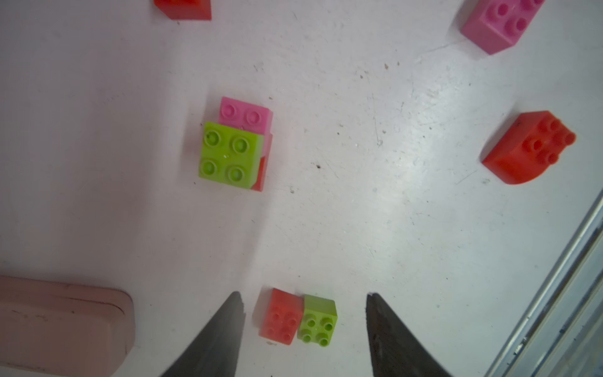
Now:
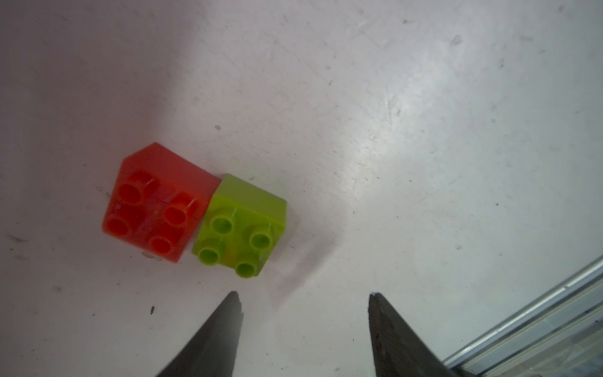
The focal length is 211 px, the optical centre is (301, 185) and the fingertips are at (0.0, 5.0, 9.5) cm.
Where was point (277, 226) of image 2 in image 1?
[334, 318]
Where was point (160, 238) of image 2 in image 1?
[286, 334]
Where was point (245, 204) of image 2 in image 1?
[318, 310]
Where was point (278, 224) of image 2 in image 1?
[334, 317]
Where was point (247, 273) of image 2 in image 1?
[324, 344]
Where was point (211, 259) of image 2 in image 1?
[307, 340]
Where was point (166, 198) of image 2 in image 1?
[286, 315]
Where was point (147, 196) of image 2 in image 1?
[279, 316]
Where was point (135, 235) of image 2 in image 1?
[275, 335]
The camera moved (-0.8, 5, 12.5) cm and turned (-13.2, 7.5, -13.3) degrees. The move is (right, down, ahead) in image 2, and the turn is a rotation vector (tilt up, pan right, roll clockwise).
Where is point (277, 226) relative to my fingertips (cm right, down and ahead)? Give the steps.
Same point in image 1: (334, 318)
Lens distortion: small, but non-square pixels can throw off triangulation
Depth by eye ≈ 8.6 cm
Right of the camera ≈ -1.0 cm
Down from the camera ≈ 1.5 cm
Offset = (right, down, depth) - fingertips = (-1.0, 1.5, 8.6) - (0.0, 5.0, 9.5) = (-1.0, -3.5, -0.9) cm
Is that point where the fingertips would close? no
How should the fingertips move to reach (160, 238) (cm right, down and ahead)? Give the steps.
Same point in image 1: (286, 334)
Lens distortion: small
Without the rotation = (286, 334) rotated by (13.2, -7.5, 13.3) degrees = (236, 264)
Shift in x = 236 - 160 = 76 px
Pixels from centre = 236 - 301 = -65 px
Depth = (focal length · move right - pixels from centre · move ahead) / shift = (211 · (-0.8) - (-65) · 12.5) / 76 = (-168.8 - (-812.5)) / 76 = 643.7 / 76 = 8.5 cm
Right of the camera = (x - centre x) · depth / focal length = (160 - 301) · 8.5 / 211 = -5.7 cm
Down from the camera = (y - centre y) · depth / focal length = (238 - 185) · 8.5 / 211 = 2.1 cm
Offset = (right, down, depth) - fingertips = (-5.7, 2.1, 8.5) - (0.0, 5.0, 9.5) = (-5.7, -2.9, -1.0) cm
Is that point where the fingertips would close? no
